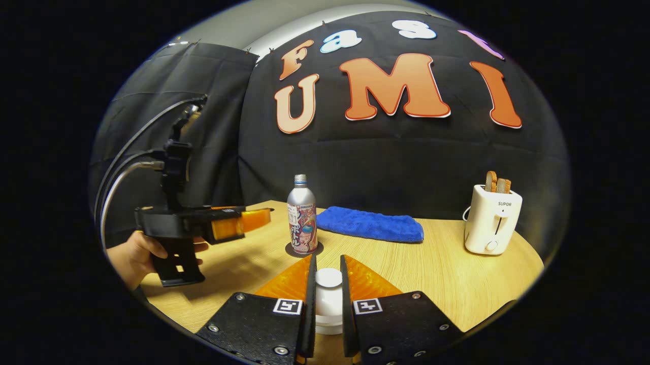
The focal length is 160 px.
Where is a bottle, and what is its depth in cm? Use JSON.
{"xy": [301, 201], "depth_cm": 30.0}
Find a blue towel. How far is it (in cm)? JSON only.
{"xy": [351, 222], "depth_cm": 48.2}
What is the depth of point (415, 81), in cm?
33.9
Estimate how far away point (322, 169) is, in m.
0.625
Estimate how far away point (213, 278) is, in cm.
20.7
